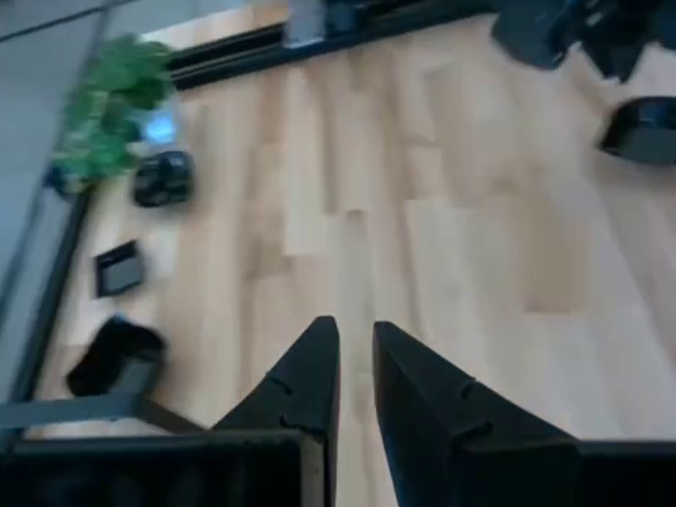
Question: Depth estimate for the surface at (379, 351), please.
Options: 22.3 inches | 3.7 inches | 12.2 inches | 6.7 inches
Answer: 3.7 inches

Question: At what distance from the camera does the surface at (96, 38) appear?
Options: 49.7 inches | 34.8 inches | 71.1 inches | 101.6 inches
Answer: 101.6 inches

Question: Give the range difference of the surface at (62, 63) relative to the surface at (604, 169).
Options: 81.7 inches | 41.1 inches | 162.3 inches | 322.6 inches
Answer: 81.7 inches

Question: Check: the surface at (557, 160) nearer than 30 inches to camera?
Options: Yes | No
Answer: Yes

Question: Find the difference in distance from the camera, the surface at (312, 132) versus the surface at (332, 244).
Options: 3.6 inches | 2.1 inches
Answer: 3.6 inches

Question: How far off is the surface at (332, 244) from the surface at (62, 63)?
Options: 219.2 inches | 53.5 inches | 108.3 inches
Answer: 108.3 inches

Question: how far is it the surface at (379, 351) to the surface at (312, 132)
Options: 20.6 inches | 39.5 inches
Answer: 20.6 inches

